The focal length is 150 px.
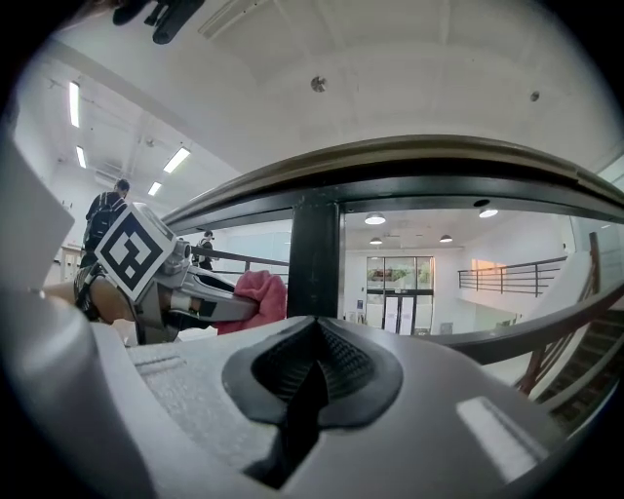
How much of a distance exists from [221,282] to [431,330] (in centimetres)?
830.9

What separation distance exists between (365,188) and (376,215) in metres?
3.333

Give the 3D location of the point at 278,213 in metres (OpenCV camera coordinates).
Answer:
(-0.057, -0.048, 0.210)

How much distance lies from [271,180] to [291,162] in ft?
0.114

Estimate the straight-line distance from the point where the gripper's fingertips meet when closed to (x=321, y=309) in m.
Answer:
0.037

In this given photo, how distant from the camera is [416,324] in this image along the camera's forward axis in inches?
223.36

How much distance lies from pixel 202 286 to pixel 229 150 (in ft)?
6.362

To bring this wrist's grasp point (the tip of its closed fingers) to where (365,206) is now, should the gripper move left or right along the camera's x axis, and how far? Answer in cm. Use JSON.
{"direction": "right", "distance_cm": 6.1}

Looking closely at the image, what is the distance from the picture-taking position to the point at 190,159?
2.586m

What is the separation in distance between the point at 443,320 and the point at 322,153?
8.020 m

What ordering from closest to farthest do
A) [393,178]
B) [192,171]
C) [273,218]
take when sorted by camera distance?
[393,178], [273,218], [192,171]

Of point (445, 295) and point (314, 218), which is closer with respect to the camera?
point (314, 218)

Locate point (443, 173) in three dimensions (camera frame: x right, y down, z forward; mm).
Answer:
(125, -72, 111)

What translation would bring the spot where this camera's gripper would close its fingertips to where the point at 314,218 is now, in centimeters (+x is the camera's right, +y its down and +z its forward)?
(0.4, -8.4, 5.4)

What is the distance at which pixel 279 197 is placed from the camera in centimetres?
18.1

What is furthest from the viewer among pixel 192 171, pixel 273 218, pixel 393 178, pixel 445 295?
pixel 445 295

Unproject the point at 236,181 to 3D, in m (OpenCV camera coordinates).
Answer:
(-0.130, -0.105, 0.210)

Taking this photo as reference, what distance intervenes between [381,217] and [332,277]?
335.8 centimetres

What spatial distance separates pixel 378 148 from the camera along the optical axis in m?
0.132

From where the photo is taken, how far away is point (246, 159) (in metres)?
1.644

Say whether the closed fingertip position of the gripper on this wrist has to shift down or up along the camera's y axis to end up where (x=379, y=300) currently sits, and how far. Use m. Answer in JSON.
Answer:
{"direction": "down", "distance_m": 2.493}

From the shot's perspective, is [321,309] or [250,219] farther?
[250,219]

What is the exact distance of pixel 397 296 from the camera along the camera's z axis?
622.7cm

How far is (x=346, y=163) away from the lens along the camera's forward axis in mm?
144

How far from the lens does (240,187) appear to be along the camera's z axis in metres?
0.203

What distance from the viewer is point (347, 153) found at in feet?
0.475
